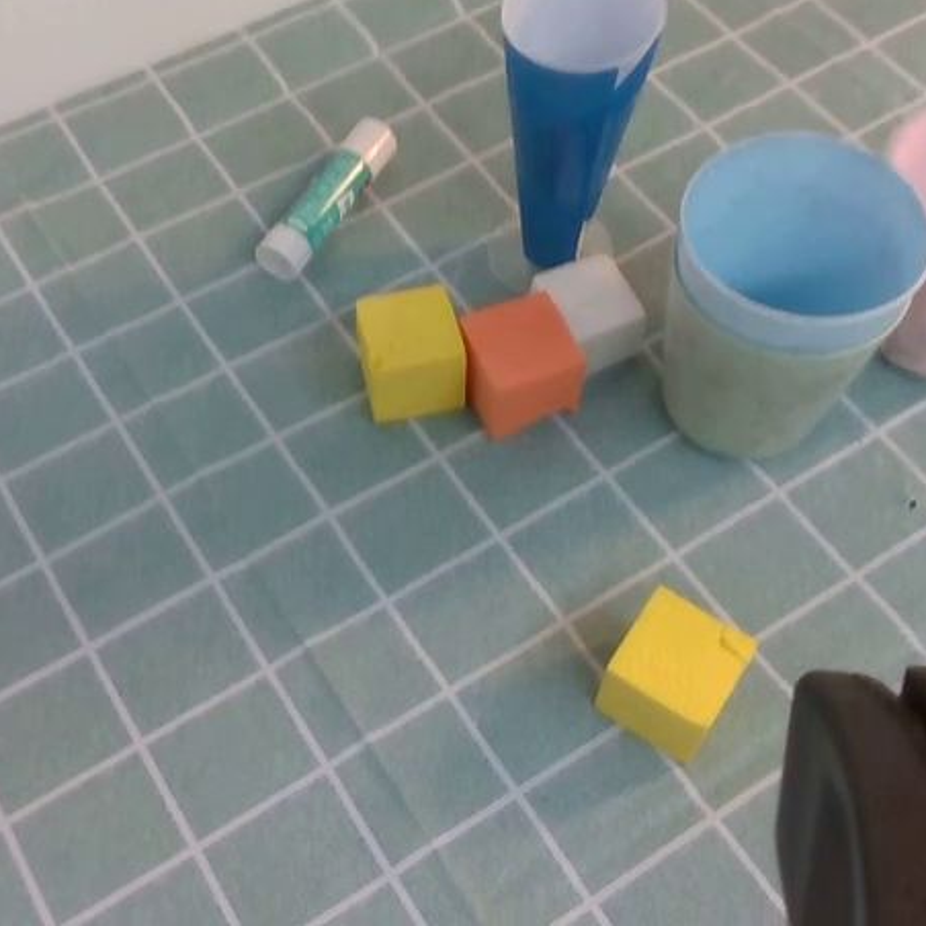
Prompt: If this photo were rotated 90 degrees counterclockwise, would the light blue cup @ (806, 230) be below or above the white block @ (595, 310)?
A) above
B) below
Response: A) above

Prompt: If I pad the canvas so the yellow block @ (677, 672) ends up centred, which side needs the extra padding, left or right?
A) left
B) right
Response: B) right

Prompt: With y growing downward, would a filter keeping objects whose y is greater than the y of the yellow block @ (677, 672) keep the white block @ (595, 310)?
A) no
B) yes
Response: A) no

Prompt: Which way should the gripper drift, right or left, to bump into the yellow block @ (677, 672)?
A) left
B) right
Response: B) right

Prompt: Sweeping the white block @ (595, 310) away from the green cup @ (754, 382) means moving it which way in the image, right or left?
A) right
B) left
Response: B) left

